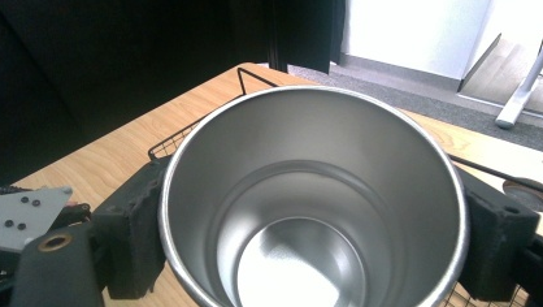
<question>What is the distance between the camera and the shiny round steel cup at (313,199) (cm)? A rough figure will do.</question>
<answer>Roughly 12 cm.</answer>
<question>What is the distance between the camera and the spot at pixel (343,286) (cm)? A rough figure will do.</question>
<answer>Roughly 10 cm.</answer>
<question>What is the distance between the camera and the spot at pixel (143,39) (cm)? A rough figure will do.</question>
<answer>Roughly 115 cm.</answer>
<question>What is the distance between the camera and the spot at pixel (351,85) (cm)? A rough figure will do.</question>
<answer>Roughly 184 cm.</answer>
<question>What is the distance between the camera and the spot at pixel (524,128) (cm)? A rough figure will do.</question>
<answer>Roughly 137 cm.</answer>
